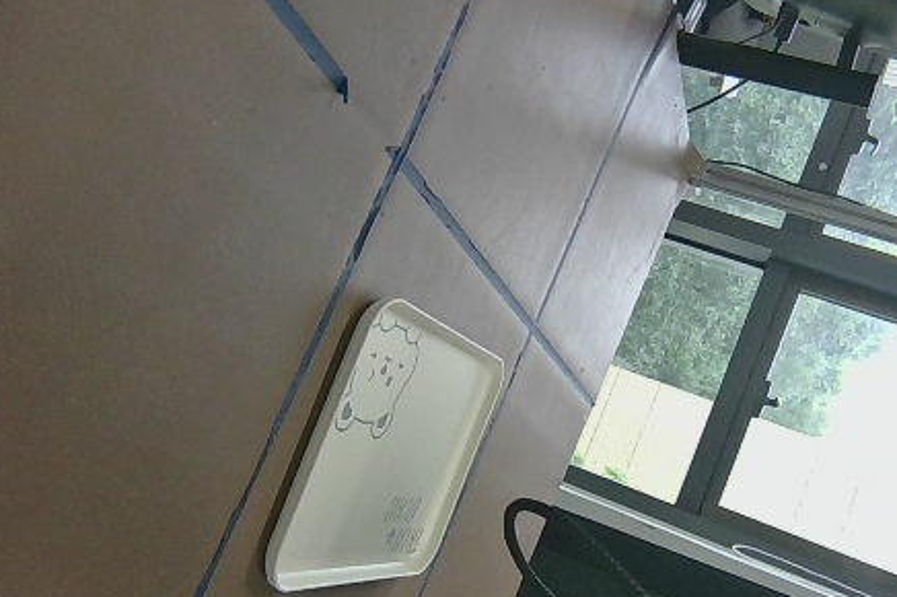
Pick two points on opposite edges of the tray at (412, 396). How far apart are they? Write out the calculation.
True span ~ 22.4 cm
Edges: (338, 582), (441, 324)
Span in the image = sqrt((441 - 338)**2 + (582 - 324)**2) = 278 px
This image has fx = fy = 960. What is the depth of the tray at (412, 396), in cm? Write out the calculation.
Depth = focal length * true span / span in the image = 960 * 22.4 / 278 = 77.4 cm
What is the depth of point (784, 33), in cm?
123.9
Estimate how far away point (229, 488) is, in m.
0.580
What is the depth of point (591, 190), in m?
1.040
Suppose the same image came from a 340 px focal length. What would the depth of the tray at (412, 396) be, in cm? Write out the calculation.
Depth = focal length * true span / span in the image = 340 * 22.4 / 278 = 27.4 cm
